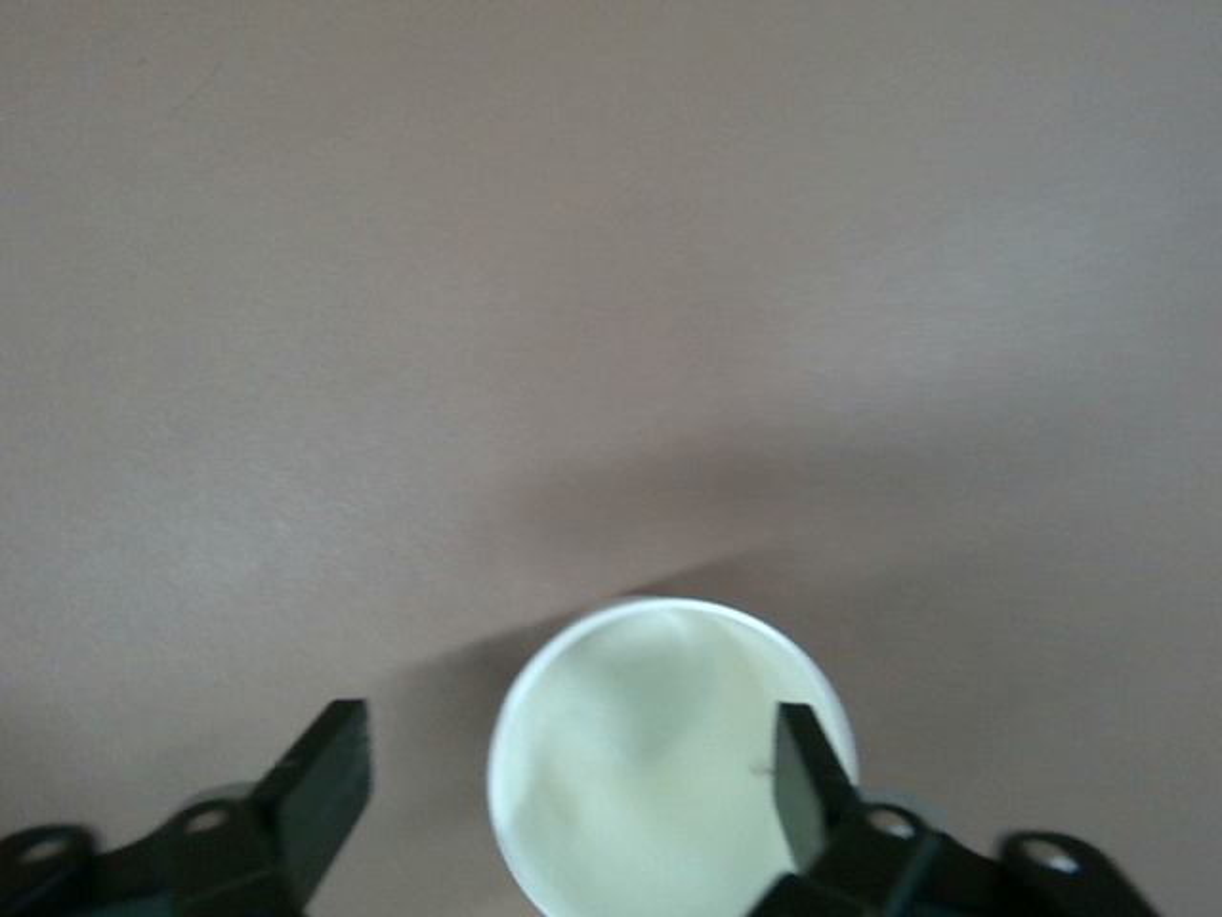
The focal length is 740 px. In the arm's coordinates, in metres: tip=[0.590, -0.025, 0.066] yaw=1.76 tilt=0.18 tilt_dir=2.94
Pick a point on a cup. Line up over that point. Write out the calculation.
Cup: at (631, 759)
Going straight down, the gripper lands at: (569, 687)
Error right in the picture ≈ 0.018 m
Error up in the picture ≈ -0.022 m
Picture right, in the arm's axes = (cos(yaw), sin(yaw)) = (cos(1.76), sin(1.76)) = (-0.188, 0.982)
Picture up, in the arm's axes = (-sin(yaw), cos(yaw)) = (-0.982, -0.188)
Move = error right × picture right + error up × picture up = 0.018 × (-0.188, 0.982) + (-0.022) × (-0.982, -0.188) = (0.018, 0.022) m
Goal = tip + move = (0.590, -0.025) + (0.018, 0.022) = (0.608, -0.003) m
Length of the move = √(0.018² + 0.022²) = 0.028 m
Lined up to begin with (within 0.02 m)? 0.028 ≥ 0.02, so no
